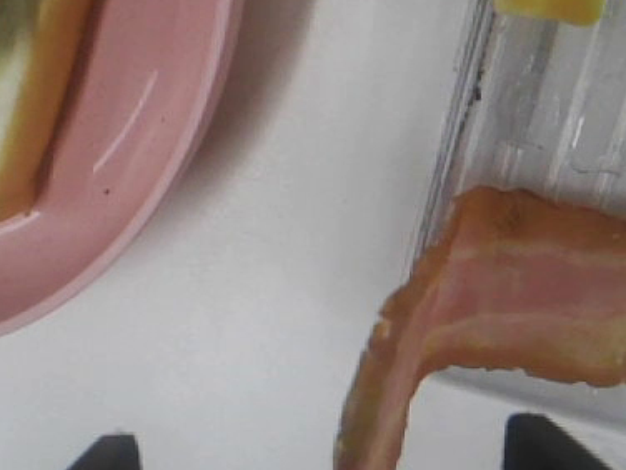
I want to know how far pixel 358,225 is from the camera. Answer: about 8.2 inches
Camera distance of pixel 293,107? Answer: about 8.1 inches
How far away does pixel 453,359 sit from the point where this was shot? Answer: about 7.7 inches
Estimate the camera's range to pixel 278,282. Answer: about 8.5 inches
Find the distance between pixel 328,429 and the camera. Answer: about 8.8 inches
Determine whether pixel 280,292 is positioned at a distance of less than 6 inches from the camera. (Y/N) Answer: N
